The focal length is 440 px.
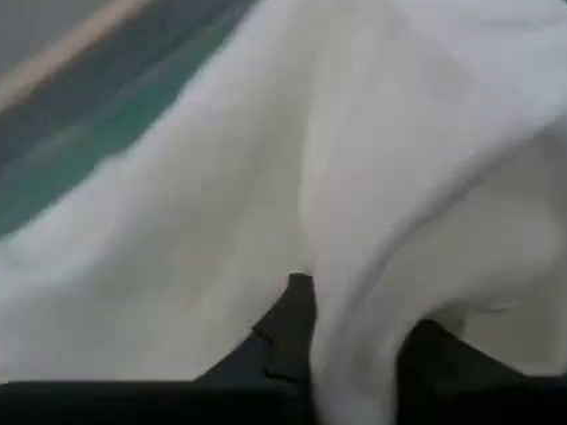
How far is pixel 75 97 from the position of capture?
0.24 m

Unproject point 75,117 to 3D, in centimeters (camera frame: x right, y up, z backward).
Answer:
(-11.1, 5.1, -23.4)

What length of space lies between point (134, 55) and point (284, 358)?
8.55 inches

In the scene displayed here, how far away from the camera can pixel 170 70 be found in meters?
0.23

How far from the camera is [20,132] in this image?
0.774 ft

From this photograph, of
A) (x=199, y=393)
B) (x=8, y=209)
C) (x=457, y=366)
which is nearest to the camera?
(x=199, y=393)

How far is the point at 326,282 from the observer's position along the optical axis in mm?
92

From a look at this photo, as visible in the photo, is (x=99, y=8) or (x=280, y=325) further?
(x=99, y=8)

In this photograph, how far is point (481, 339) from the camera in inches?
4.49

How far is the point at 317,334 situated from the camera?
0.243 feet

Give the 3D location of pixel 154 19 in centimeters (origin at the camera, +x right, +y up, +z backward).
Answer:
(-7.0, 10.4, -23.7)

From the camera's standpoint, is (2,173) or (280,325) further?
(2,173)

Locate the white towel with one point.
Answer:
(396,177)

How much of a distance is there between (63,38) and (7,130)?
59mm

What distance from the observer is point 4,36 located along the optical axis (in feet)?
0.80

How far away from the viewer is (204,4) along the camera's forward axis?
236 millimetres

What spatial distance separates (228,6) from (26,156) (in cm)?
13.5

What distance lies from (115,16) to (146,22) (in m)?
0.02
